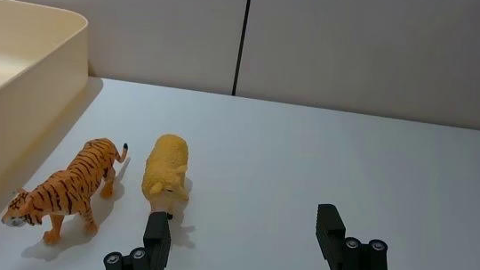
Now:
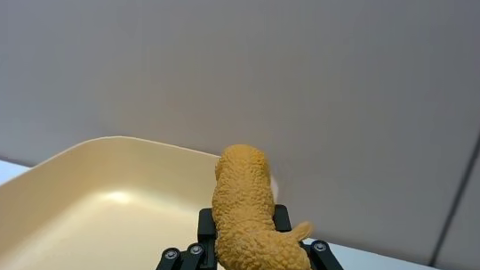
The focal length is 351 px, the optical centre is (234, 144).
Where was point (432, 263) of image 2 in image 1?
[234, 92]
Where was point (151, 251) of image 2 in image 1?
out of view
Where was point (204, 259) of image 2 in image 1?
on the gripper
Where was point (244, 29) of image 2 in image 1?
out of view
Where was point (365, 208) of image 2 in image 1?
[175, 47]
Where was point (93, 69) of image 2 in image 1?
out of view
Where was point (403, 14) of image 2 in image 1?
out of view
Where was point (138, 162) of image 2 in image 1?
out of view
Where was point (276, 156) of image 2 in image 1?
[90, 0]
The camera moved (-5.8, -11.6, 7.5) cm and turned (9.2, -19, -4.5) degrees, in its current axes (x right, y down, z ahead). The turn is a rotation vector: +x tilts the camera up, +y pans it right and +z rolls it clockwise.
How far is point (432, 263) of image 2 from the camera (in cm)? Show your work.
Match in image 1: (234, 92)
Lens distortion: small
With the camera's turn undone = (234, 92) rotated by (-9.2, 19, 4.5) degrees = (356, 153)
Parallax in y = 153 - 263 = -110 px
Pixels from centre = 153 - 144 = 9 px
Depth = (focal length × move down - pixels from centre × move ahead) / parallax = (351 × (-11.6) - 9 × 7.5) / (-110) = (-4071.6 - 67.5) / (-110) = -4139.1 / (-110) = 37.6 cm
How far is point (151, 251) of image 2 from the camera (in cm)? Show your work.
Match in image 1: out of view, so can't triangulate
Depth by eye ≈ 36.8 cm
